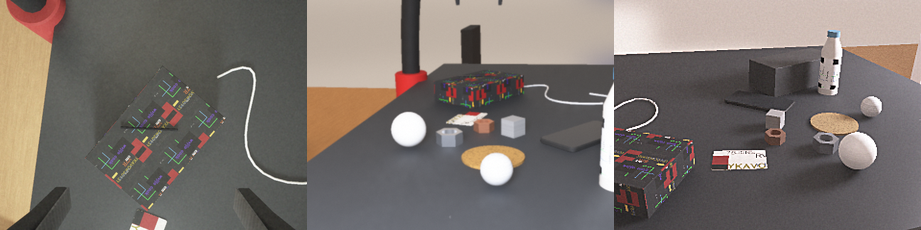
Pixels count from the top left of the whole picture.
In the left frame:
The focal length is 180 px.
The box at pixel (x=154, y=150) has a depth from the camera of 25.7 cm.
